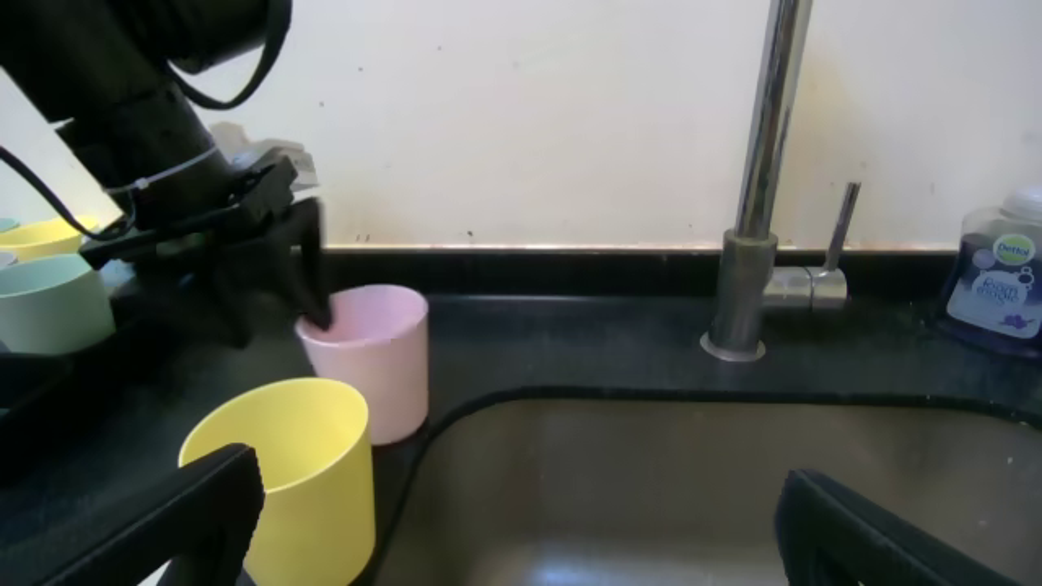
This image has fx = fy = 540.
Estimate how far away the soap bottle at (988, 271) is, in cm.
42.7
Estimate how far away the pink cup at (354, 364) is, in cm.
31.3
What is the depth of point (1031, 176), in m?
0.446
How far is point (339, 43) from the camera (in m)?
0.435
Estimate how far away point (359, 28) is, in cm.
42.9
